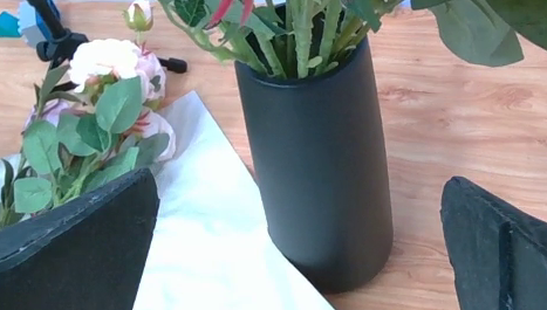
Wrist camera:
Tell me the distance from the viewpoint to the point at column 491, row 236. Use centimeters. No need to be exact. 10 centimetres.
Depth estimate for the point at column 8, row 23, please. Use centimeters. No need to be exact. 67 centimetres.
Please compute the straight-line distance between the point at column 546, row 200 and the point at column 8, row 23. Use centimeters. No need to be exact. 67 centimetres.
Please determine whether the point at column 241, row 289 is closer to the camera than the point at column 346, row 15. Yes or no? No.
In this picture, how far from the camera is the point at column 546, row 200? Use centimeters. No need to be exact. 41 centimetres.
